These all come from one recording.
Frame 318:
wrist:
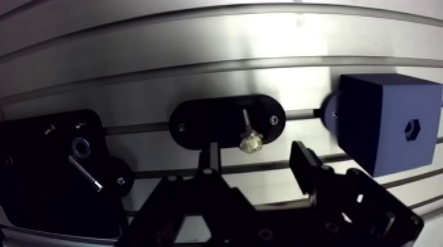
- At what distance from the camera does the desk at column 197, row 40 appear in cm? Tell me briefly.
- I'd estimate 21 centimetres.
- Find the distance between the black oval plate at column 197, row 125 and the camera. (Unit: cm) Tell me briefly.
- 22 centimetres or so.
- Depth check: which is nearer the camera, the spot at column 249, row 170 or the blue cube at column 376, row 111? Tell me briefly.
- Closer: the blue cube at column 376, row 111
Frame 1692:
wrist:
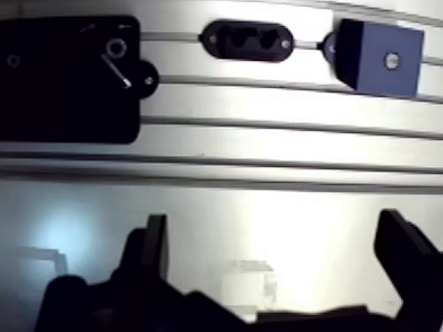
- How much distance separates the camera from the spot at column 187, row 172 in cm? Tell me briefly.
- Its depth is about 54 centimetres.
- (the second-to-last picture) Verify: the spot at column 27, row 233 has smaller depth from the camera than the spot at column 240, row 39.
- no
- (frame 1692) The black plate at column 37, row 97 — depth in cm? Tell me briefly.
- Somewhere near 48 centimetres.
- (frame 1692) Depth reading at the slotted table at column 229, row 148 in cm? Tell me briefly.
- Roughly 53 centimetres.
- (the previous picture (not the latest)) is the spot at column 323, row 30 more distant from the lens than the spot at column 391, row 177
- no
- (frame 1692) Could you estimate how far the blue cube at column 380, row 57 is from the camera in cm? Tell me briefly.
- Approximately 42 centimetres.
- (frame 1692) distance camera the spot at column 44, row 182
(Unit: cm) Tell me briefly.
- I'd say 52 centimetres.
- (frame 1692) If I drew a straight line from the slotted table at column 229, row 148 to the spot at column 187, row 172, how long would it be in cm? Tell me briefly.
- Roughly 6 centimetres in a straight line.
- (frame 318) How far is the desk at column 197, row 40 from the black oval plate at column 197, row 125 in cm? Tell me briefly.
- Somewhere around 7 centimetres.
